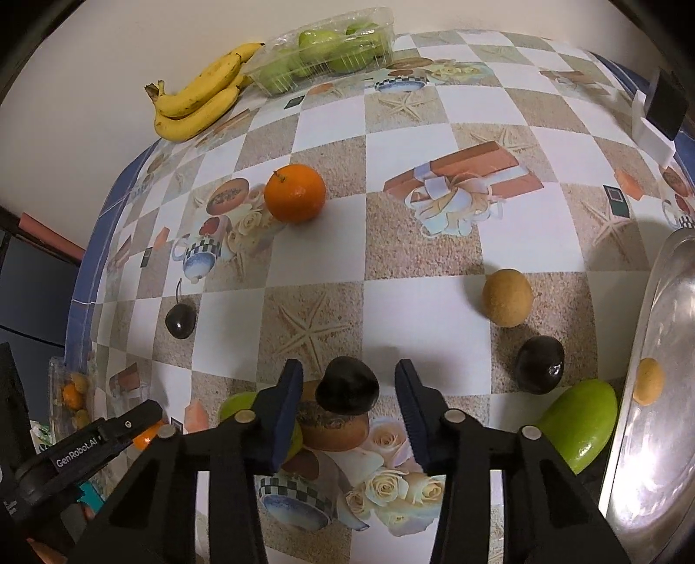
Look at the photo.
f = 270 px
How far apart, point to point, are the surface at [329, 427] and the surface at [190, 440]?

0.081 m.

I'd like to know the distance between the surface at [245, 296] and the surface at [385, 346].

0.102 m.

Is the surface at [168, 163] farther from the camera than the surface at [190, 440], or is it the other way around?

The surface at [168, 163].

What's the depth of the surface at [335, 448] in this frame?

0.127 m.

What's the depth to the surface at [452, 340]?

0.124 m.

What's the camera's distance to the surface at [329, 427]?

0.131 m.

